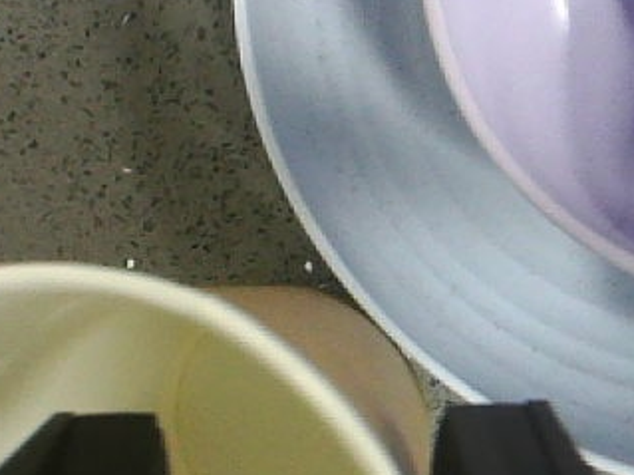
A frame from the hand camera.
Input: What is the distance between the camera and pixel x=464, y=279?
A: 22 cm B: 40 cm
Output: A: 22 cm
Input: What's the as-the-crow-flies distance from pixel x=142, y=436 to pixel x=114, y=245?
A: 16 cm B: 7 cm C: 10 cm
Output: A: 16 cm
Input: How far apart are pixel x=515, y=303 and pixel x=154, y=376 in real space, point to point?
A: 5 cm B: 8 cm
Output: B: 8 cm
Input: How long would a straight line from pixel x=487, y=368 to pixel x=464, y=279 be? A rough figure will do.
Output: 2 cm
Input: From this vantage point, how far off is pixel x=406, y=46?
A: 23 cm B: 51 cm C: 16 cm D: 34 cm
Output: A: 23 cm
